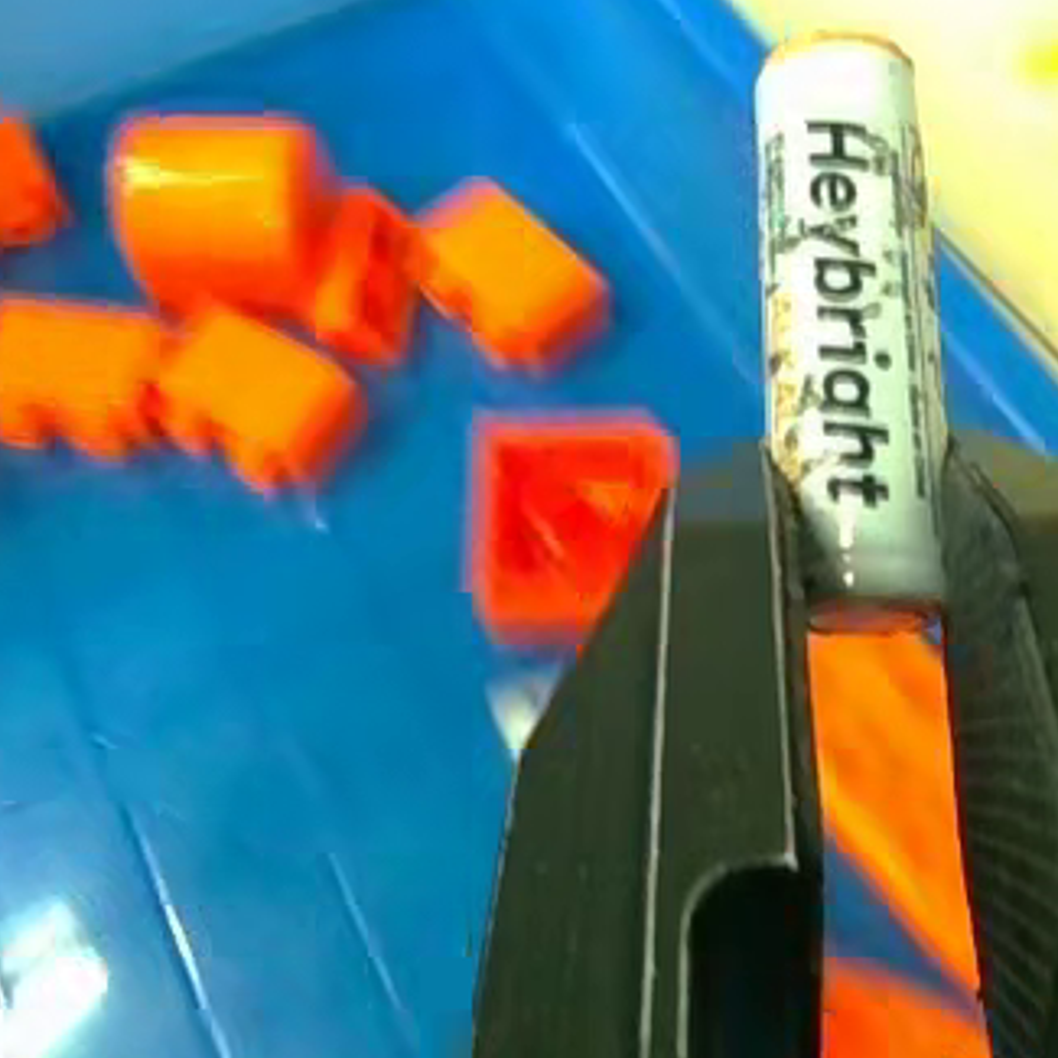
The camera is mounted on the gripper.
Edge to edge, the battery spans 0.5 in.
